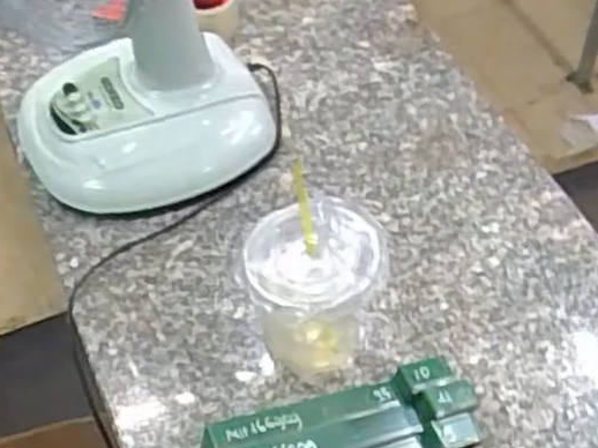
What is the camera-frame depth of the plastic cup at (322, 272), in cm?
74.4
